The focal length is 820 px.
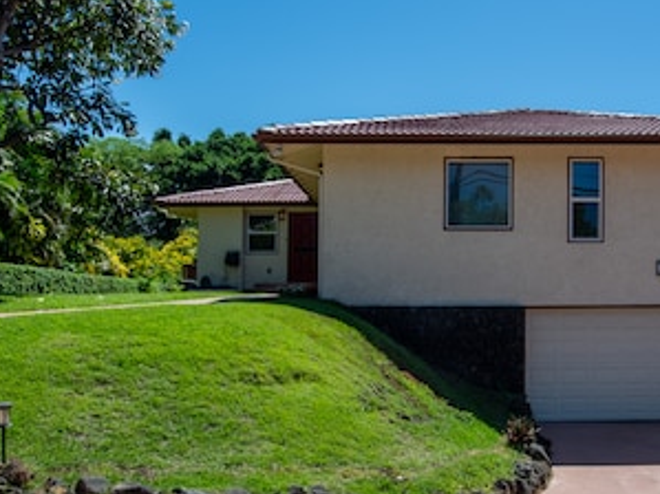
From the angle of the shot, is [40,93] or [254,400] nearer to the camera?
[254,400]

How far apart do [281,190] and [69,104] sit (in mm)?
7405

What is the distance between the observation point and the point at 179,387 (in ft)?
29.0

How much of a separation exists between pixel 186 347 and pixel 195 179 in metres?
35.2

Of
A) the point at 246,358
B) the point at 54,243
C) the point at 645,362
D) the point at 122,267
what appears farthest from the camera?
the point at 122,267

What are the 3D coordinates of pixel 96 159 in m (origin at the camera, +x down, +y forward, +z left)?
(-1.99, 20.13, 5.40)

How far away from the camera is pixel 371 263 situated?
47.0 ft

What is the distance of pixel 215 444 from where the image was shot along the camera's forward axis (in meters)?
7.82

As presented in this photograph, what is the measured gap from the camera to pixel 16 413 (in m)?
8.16

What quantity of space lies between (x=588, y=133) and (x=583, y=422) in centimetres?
502

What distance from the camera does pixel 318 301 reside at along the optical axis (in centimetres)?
1403

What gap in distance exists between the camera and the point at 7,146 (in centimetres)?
1823

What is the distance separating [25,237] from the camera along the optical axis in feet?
73.6

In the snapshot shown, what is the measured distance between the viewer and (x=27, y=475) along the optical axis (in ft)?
23.3

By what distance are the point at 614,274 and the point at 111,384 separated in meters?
8.90

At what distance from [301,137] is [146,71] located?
20.6ft

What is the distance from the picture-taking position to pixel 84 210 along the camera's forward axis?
2117cm

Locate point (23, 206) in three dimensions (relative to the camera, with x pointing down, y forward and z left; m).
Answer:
(-0.95, 21.21, 7.43)

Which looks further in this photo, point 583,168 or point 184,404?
point 583,168

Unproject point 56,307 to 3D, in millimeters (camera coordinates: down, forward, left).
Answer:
(1042, 14218, 4505)

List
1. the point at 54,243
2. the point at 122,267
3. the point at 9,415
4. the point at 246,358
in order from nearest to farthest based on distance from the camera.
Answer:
the point at 9,415 → the point at 246,358 → the point at 54,243 → the point at 122,267

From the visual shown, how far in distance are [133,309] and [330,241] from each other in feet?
12.6
